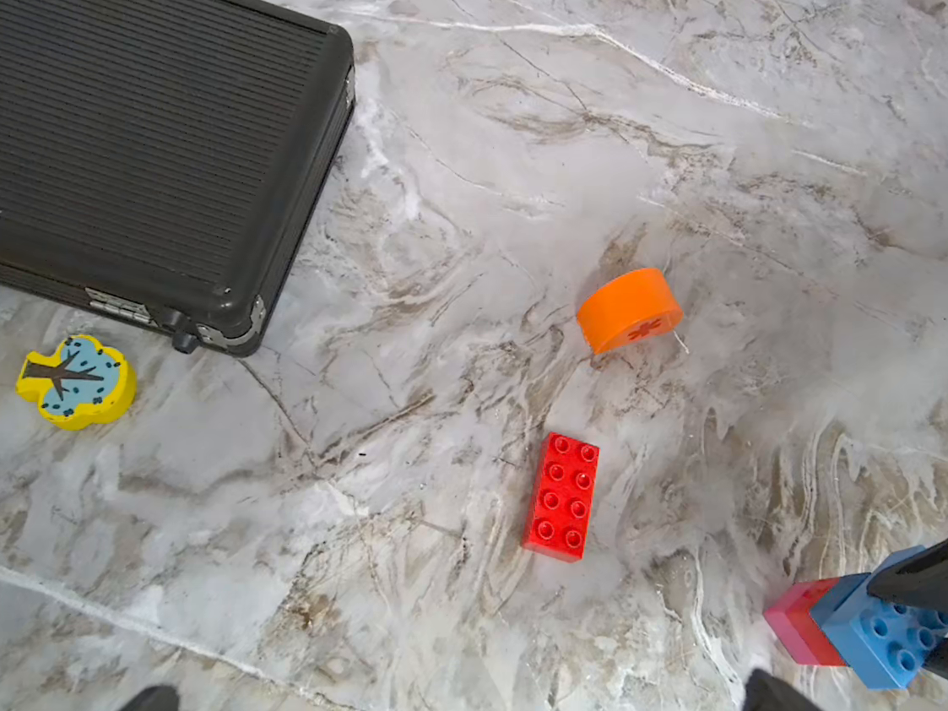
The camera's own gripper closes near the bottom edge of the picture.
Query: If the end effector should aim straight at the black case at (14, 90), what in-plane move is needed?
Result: Left 9.9 inches, up 3.3 inches
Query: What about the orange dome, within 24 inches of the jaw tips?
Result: Yes
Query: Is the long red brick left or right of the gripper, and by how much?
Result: Right 2.1 inches
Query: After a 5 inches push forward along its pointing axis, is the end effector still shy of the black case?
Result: Yes
